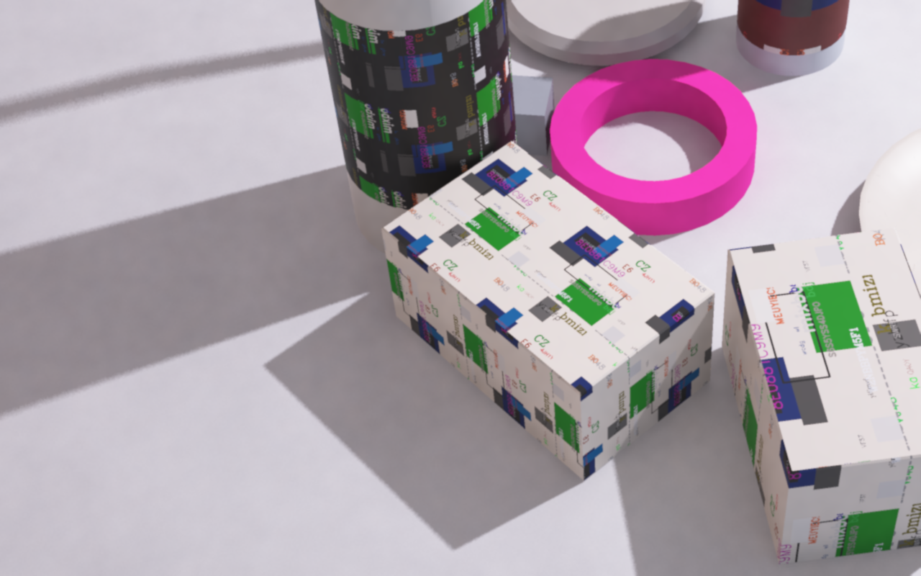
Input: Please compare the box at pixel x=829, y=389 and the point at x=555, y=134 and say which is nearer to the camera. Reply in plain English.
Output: Weighing the box at pixel x=829, y=389 against the point at x=555, y=134 for camera distance, the nearer is the box at pixel x=829, y=389.
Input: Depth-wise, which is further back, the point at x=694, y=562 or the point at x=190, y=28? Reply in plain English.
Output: Comparing how far the point at x=694, y=562 and the point at x=190, y=28 are from the camera, the farther is the point at x=190, y=28.
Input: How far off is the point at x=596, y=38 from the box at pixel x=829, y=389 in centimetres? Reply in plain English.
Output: The direct distance between the box at pixel x=829, y=389 and the point at x=596, y=38 works out to 30.4 cm.
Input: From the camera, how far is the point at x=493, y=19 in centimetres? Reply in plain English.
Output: The camera is separated from the point at x=493, y=19 by 74.9 cm.
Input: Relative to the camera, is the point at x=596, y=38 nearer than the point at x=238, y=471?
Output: No
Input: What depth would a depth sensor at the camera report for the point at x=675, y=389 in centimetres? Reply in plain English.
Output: The camera sees the point at x=675, y=389 at a depth of 76.0 cm.
